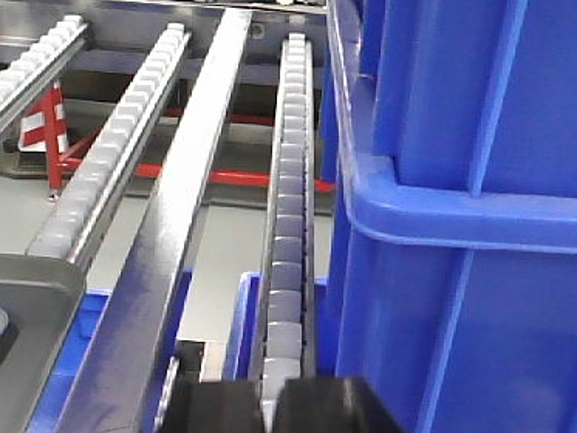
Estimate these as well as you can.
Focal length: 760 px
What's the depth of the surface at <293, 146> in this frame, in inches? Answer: 30.4 inches
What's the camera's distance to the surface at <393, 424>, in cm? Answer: 9.6 centimetres
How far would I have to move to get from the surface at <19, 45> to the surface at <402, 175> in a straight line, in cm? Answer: 93.9 centimetres
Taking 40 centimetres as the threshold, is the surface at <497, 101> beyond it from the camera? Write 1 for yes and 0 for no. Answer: 0
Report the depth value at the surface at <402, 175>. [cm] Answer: 28.3 centimetres
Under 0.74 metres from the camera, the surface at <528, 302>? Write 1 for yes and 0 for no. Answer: 1
